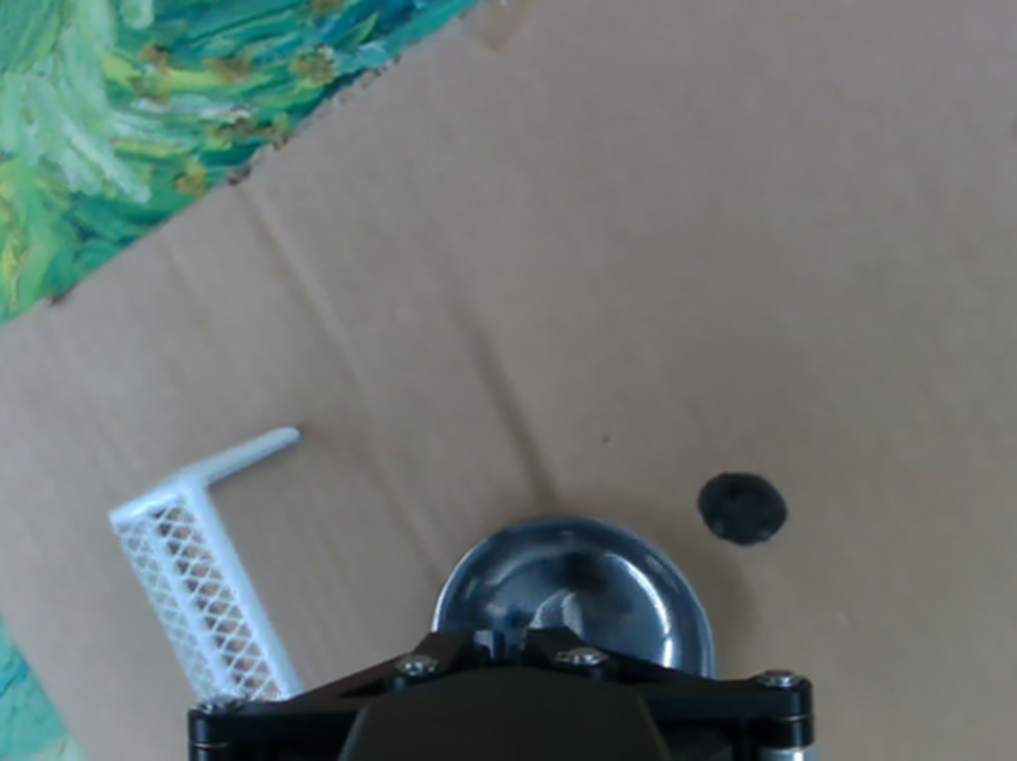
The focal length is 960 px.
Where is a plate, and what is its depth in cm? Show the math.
Pixel: (574, 600)
Endpoints: (454, 570), (701, 605)
Span in pixels = sqrt((701 - 454)**2 + (605 - 570)**2) = 249 px
Actual span ~ 6.9 cm
Distance = focal length * actual span / span in pixels = 960 * 6.9 / 249 = 26.6 cm
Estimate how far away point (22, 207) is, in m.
0.310
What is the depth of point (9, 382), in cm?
31.0
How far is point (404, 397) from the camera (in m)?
0.282
